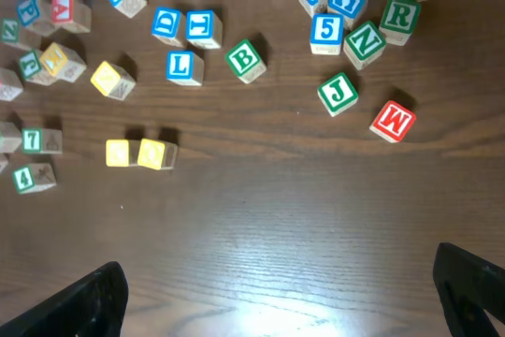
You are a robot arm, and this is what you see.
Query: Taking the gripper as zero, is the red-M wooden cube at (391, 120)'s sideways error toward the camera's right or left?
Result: right
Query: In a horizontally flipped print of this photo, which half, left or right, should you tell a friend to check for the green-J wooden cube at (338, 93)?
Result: left
